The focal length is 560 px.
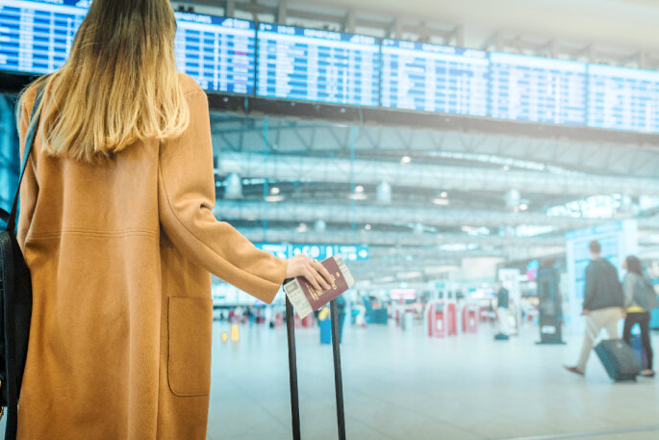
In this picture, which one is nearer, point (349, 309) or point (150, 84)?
point (150, 84)

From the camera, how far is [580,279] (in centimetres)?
1154

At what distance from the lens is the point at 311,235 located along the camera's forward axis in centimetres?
2146

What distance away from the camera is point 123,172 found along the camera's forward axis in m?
1.20

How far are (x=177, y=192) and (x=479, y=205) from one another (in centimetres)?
2693

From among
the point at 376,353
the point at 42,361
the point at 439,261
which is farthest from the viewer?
the point at 439,261

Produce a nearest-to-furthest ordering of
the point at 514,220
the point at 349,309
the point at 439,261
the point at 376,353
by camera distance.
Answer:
the point at 376,353, the point at 514,220, the point at 349,309, the point at 439,261

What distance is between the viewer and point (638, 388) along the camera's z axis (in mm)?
5150

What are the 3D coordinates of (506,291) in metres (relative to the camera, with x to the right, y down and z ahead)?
(4.35, 1.75, 13.51)

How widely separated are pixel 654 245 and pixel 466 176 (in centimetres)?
788

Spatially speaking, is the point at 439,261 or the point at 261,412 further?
the point at 439,261

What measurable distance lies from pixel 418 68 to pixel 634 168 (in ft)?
64.7

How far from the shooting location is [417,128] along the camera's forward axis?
17.0ft

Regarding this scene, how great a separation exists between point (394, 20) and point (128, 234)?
4.47 metres

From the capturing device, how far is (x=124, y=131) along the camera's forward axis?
116 cm

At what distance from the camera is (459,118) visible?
195 inches

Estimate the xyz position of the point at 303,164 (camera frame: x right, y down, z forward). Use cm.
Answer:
(-61, -133, 1364)

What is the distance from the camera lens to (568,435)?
10.7 feet

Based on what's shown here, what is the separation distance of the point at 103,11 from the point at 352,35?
12.0 ft

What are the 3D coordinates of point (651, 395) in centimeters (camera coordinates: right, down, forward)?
(283, 154, 474)

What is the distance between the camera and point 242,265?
1252 mm

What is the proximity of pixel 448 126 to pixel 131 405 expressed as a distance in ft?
14.3
